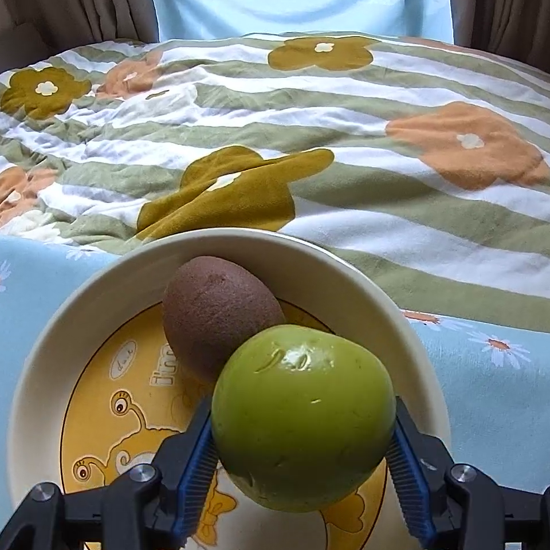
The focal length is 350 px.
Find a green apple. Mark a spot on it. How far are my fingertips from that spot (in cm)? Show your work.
Where the fingertips would meet: at (302, 413), depth ≈ 12.9 cm
Green apple: at (303, 401), depth ≈ 8.3 cm
Ahead = object depth - fingertip depth = 8.3 - 12.9 = -4.6 cm
Right of the fingertips ≈ 0.0 cm
Down from the fingertips ≈ -1.6 cm
Total distance = √(ahead² + right² + down²) = √((-4.6)² + 0.0² + (-1.6)²) = 4.9 cm
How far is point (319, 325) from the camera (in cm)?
16.1
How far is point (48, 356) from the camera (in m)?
0.15
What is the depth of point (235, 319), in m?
0.13
